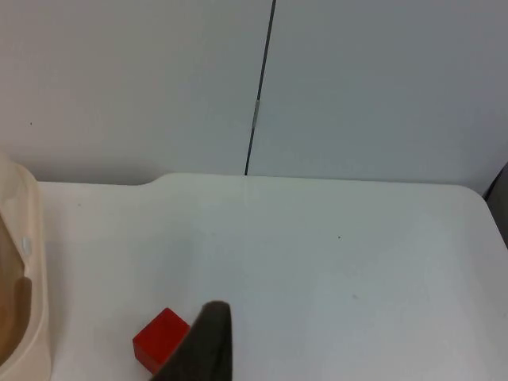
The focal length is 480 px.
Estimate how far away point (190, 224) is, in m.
0.661
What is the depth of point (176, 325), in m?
0.511
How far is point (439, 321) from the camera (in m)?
0.610
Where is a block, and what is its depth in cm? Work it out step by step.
Location: (161, 339)
Edge pixels: (138, 361), (181, 318)
Span in pixels = √((181 - 138)² + (361 - 318)²) = 61 px
Physical span ≈ 6.4 cm
Distance = focal length × physical span / span in pixels = 480 × 6.4 / 61 = 50.4 cm
